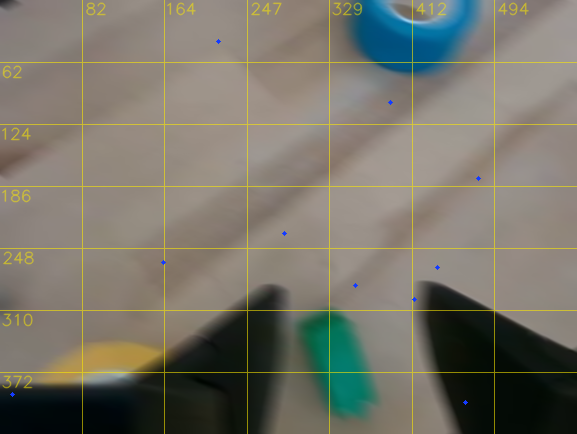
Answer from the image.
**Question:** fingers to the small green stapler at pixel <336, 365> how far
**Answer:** 5.4 cm

